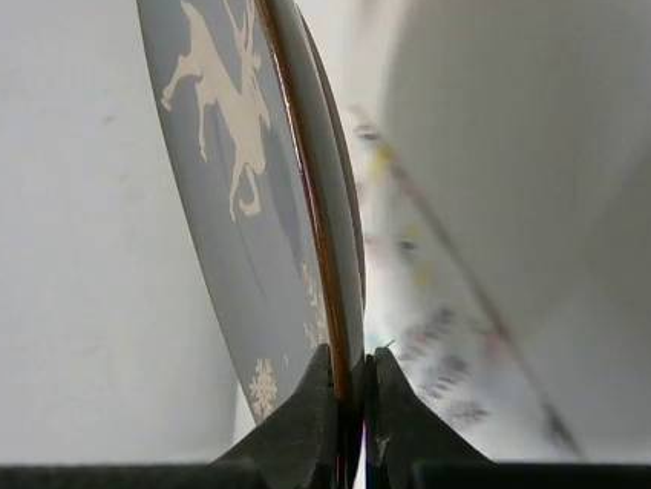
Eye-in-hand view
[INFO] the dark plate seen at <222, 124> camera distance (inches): 7.6
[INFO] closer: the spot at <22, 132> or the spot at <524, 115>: spot at <524, 115>
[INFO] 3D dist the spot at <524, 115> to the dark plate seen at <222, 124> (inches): 4.2
